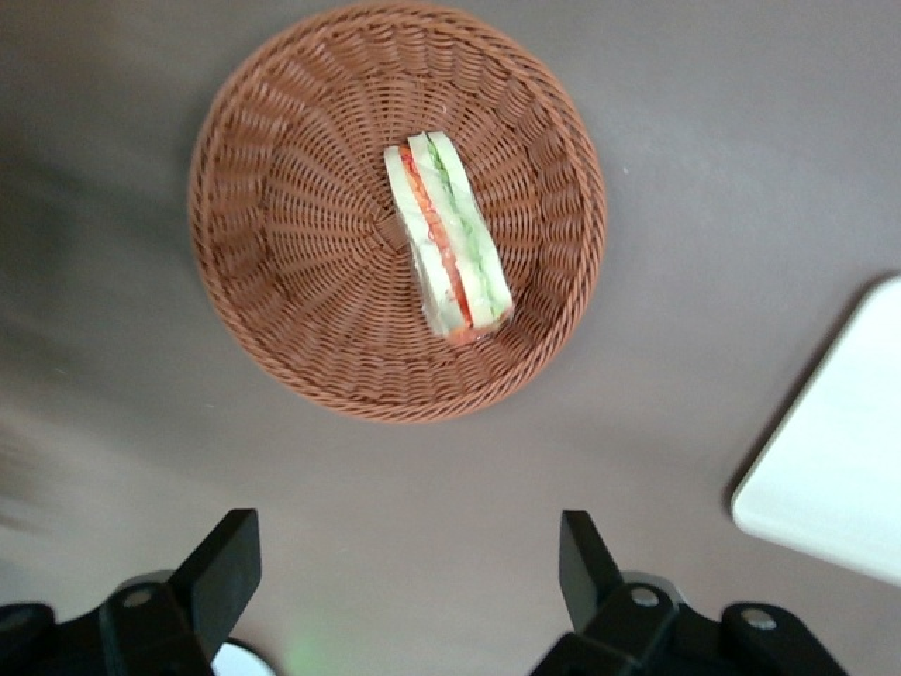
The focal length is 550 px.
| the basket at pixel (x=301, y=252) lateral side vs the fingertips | Left. |
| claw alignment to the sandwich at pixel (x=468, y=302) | 2.2 centimetres right / 4.9 centimetres up. |
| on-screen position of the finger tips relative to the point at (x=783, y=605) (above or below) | Above. |
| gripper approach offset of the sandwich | 18.4 centimetres. |
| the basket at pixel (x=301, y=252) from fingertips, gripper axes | 10.9 centimetres left / 8.0 centimetres up / 29.4 centimetres forward. |
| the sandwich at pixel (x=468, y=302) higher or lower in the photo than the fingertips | Higher. |
